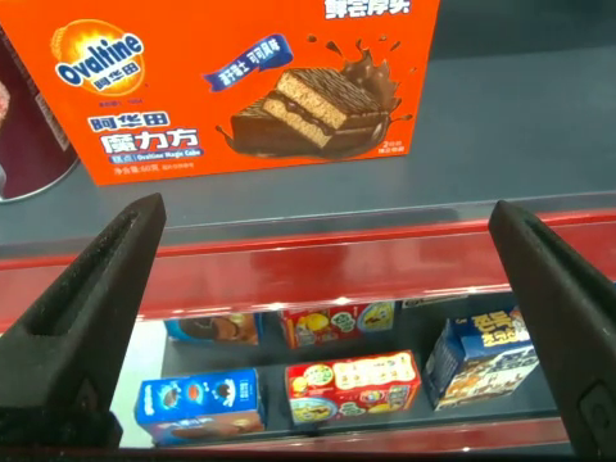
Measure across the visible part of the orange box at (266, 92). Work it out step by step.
True size ≈ 16.7 cm
Endpoints: (42, 92), (420, 92)
Size in the image = 420 - 42 = 378 px
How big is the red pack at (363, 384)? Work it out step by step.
True size ≈ 14.4 cm
Endpoints: (287, 396), (419, 377)
Size in the image = √((419 - 287)² + (396 - 377)²) = 133 px
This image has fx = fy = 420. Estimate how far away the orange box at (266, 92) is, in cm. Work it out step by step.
Distance from the camera = focal length × true size / size in the image = 420 × 16.7 / 378 = 18.6 cm
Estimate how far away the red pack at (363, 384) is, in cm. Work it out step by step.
Distance from the camera = focal length × true size / size in the image = 420 × 14.4 / 133 = 45.5 cm
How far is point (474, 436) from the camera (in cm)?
50.1
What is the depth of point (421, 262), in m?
0.205
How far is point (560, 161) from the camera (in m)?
0.216
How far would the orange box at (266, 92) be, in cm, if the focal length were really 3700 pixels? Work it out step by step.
Distance from the camera = focal length × true size / size in the image = 3700 × 16.7 / 378 = 163.5 cm
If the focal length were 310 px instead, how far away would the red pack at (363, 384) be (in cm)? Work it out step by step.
Distance from the camera = focal length × true size / size in the image = 310 × 14.4 / 133 = 33.6 cm
